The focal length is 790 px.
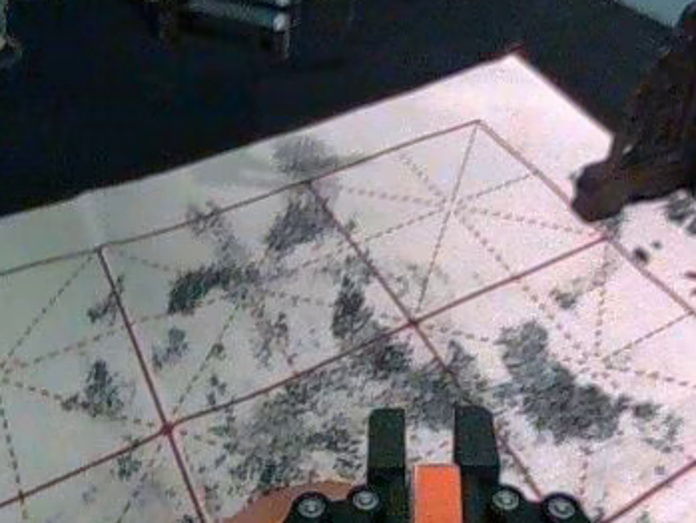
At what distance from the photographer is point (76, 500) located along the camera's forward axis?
0.876ft

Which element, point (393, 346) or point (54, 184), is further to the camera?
point (54, 184)

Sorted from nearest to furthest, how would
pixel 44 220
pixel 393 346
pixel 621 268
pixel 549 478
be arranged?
pixel 549 478
pixel 393 346
pixel 621 268
pixel 44 220

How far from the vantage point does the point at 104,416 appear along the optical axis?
288mm

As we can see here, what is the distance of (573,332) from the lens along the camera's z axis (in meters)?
0.303

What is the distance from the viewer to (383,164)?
14.92 inches

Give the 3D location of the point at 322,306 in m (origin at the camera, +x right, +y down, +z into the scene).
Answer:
(-0.010, 0.017, 0.319)

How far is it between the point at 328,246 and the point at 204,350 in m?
0.071

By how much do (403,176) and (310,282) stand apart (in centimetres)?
7.8

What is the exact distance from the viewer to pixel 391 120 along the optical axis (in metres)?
0.403

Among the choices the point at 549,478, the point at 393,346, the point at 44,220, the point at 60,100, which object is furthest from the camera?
the point at 60,100

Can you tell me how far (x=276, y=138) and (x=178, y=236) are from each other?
0.257ft

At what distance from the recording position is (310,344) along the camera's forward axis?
0.306m

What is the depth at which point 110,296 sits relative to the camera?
0.326 metres

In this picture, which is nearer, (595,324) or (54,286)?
(595,324)

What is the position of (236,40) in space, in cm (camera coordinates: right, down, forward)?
(-4.0, -7.9, 27.7)

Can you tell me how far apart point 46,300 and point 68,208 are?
5.6 centimetres

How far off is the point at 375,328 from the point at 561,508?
0.167 m

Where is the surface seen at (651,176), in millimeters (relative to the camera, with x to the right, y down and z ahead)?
(134, -37, 338)

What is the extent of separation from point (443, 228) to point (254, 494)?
141 millimetres

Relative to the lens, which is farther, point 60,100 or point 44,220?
point 60,100

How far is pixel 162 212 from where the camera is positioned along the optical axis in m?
0.361

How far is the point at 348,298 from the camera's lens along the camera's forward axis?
320 mm
